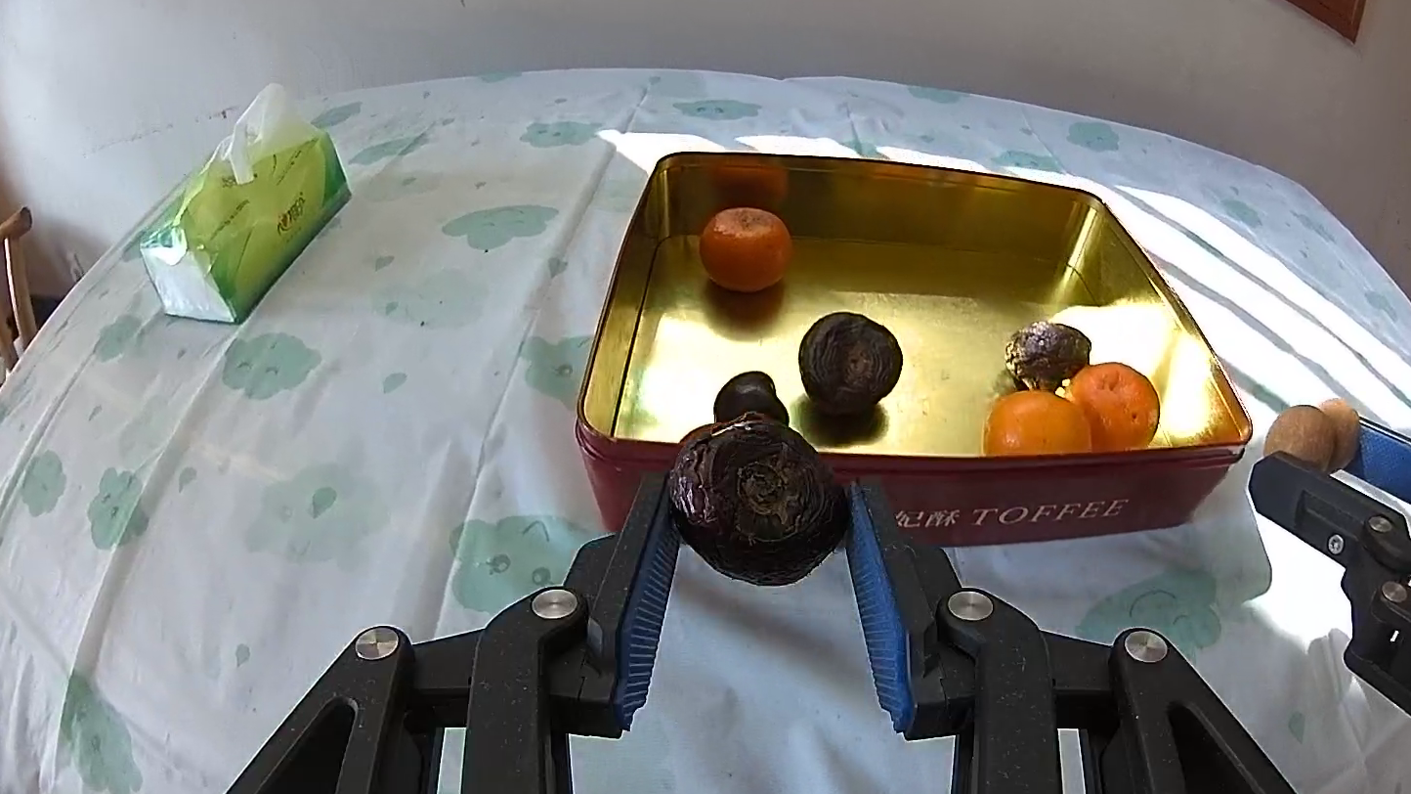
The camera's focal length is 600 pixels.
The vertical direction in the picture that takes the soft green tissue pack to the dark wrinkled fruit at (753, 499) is down.
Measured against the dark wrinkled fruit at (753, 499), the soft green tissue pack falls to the left in the image.
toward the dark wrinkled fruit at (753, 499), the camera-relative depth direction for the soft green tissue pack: closer
